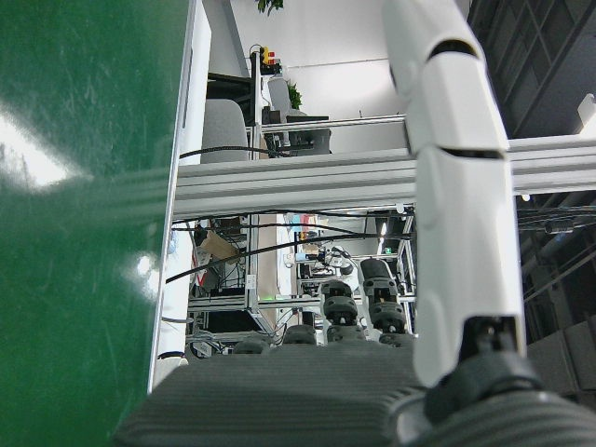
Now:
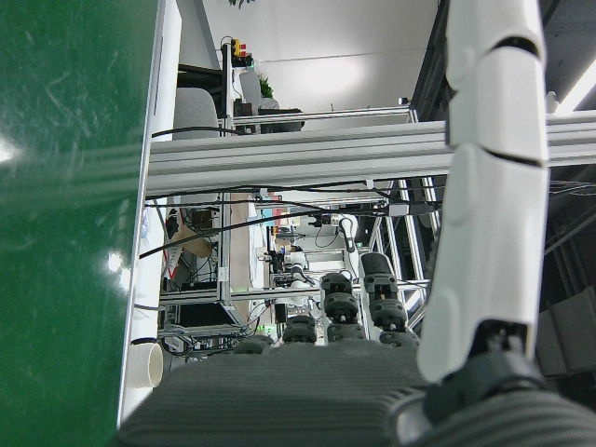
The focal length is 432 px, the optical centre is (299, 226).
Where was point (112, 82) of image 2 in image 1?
[136, 120]
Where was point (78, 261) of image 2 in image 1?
[99, 308]
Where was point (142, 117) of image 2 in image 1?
[167, 149]
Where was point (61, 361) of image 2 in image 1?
[81, 414]
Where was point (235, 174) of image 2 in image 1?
[260, 199]
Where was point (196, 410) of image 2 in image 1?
on the gripper
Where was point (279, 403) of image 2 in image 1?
on the gripper
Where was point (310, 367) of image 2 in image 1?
on the gripper
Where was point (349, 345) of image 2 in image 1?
on the gripper
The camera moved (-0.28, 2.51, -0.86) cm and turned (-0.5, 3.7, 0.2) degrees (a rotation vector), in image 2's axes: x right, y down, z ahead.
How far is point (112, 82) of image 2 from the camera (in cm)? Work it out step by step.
Match in image 1: (136, 120)
Lens distortion: small
Without the rotation = (136, 120) rotated by (0.5, -3.7, -0.2) degrees = (102, 114)
Parallax in y = 114 - 82 = 32 px
Pixels from centre = 114 - 226 = -112 px
Depth = (focal length · move down - pixels from centre · move ahead) / parallax = (432 · 2.51 - (-112) · (-0.86)) / 32 = (1084.32 - 96.32) / 32 = 988 / 32 = 30.9 cm
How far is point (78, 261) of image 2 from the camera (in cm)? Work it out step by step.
Match in image 1: (99, 308)
Lens distortion: small
Without the rotation = (99, 308) rotated by (0.5, -3.7, -0.2) degrees = (65, 308)
Parallax in y = 308 - 261 = 47 px
Pixels from centre = 308 - 226 = 82 px
Depth = (focal length · move down - pixels from centre · move ahead) / parallax = (432 · 2.51 - 82 · (-0.86)) / 47 = (1084.32 - (-70.52)) / 47 = 1154.84 / 47 = 24.6 cm
